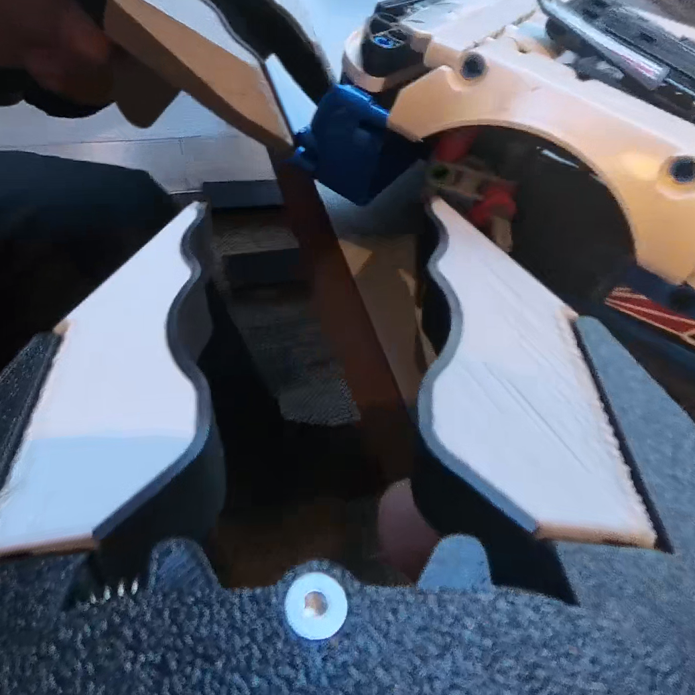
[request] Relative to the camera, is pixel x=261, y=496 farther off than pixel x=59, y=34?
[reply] Yes
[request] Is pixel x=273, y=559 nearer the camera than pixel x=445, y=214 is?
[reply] No
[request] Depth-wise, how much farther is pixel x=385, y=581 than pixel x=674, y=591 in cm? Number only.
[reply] 66.2
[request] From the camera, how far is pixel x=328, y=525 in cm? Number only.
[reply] 80.3
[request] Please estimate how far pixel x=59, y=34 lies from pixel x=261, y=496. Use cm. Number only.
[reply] 70.0
